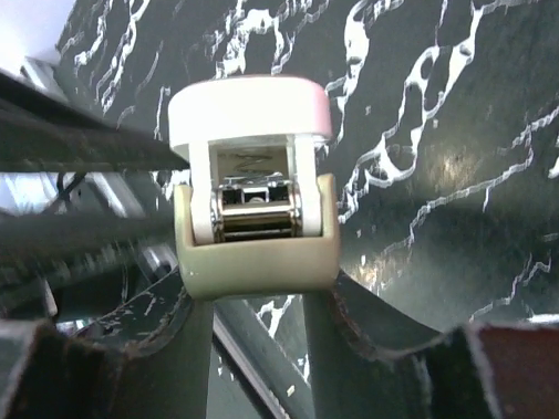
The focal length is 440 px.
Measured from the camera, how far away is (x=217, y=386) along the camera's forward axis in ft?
0.998

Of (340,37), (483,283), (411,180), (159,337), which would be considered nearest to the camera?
(159,337)

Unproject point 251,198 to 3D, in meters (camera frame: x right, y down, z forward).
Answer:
(-0.006, -0.002, 0.096)

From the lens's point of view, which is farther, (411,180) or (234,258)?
(411,180)

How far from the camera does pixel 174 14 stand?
0.349 meters

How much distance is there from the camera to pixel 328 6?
0.267 meters

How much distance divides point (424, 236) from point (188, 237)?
0.167 m

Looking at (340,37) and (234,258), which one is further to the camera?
(340,37)

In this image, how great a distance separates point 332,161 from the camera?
0.857ft

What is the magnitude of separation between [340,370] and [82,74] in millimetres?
440

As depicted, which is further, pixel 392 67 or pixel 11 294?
pixel 392 67

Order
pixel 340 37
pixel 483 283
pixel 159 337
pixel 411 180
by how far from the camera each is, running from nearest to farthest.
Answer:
pixel 159 337 → pixel 483 283 → pixel 411 180 → pixel 340 37

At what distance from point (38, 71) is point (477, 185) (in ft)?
1.593

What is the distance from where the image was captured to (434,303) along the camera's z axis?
22.4cm

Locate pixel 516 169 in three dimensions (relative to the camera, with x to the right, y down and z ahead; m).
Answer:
(0.111, -0.019, 0.205)

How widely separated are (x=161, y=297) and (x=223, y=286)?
0.015m

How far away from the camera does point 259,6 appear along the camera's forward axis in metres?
0.298

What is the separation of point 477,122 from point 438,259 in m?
0.071

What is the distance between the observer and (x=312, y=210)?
0.305 ft

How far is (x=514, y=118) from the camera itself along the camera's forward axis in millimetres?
207

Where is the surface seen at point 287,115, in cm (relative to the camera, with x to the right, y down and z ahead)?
(0.2, -2.0, 9.2)

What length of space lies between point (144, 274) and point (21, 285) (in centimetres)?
27.2

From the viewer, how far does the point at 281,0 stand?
28.7 centimetres
